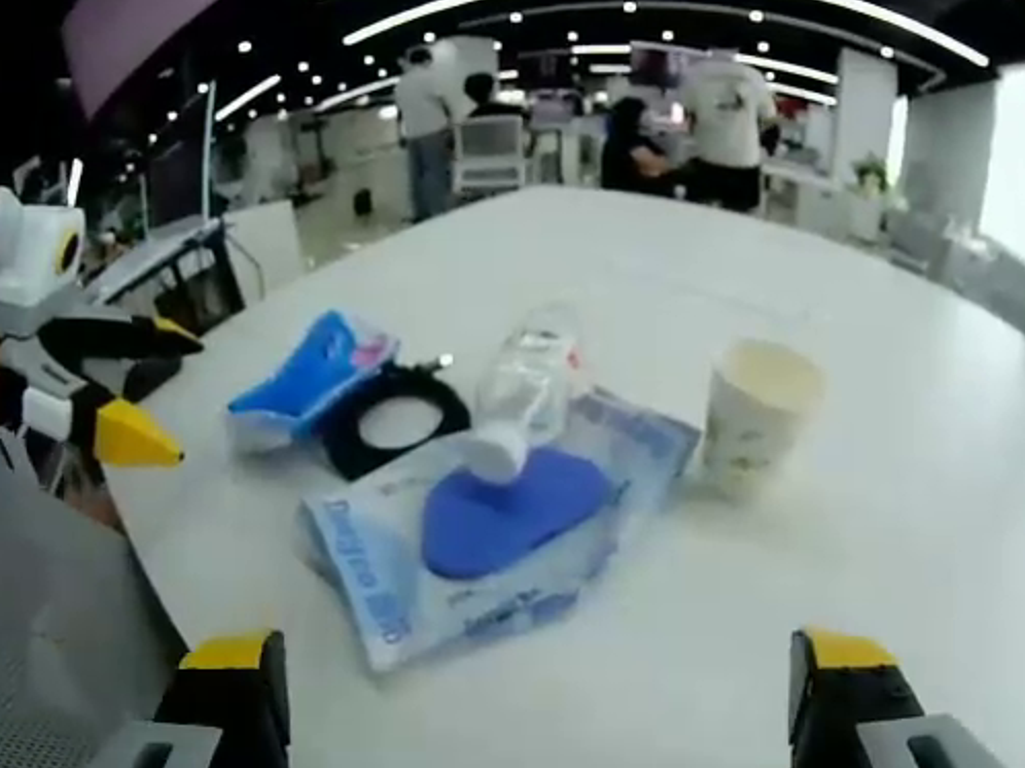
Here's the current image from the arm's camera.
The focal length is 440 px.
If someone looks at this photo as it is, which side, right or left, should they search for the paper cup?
Right.
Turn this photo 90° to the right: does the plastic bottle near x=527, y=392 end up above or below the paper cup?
Above.
